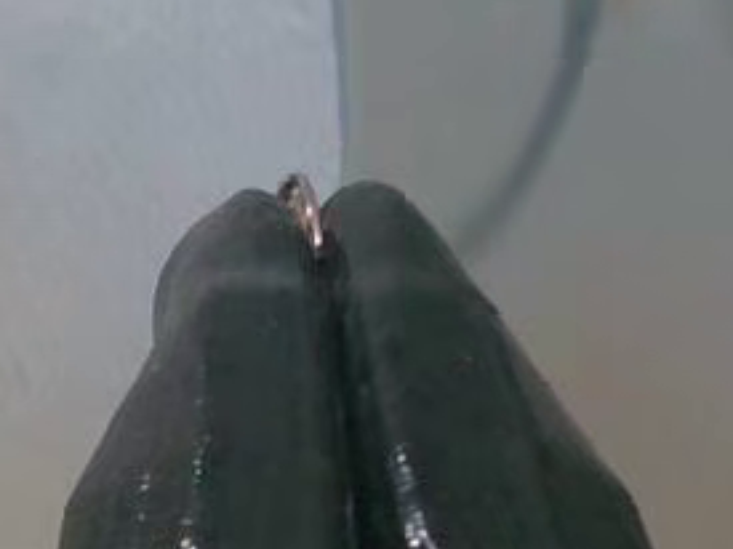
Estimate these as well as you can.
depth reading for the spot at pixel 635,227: 153 mm
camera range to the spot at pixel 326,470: 65 mm
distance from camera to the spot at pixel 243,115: 195 mm
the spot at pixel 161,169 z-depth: 211 mm
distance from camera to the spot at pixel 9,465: 271 mm
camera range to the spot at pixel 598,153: 154 mm
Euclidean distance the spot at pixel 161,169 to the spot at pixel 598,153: 93 mm
